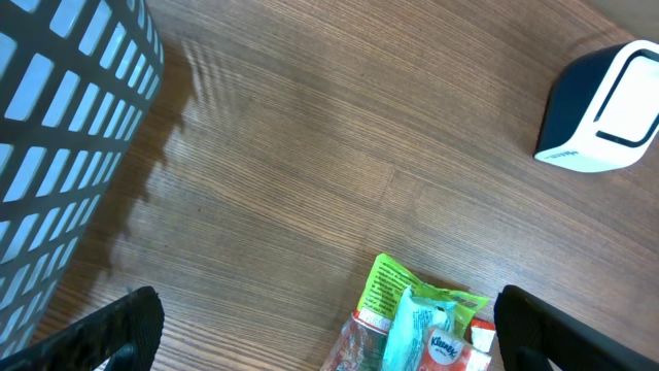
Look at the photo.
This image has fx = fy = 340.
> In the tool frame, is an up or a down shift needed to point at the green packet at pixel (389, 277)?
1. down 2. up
1.
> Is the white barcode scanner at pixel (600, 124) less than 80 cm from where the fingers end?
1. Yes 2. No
1.
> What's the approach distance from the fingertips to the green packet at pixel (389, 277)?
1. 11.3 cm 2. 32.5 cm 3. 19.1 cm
3.
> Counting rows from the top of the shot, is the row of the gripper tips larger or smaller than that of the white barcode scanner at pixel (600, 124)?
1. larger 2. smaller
1.
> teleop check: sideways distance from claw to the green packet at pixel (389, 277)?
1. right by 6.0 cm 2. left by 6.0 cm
1.
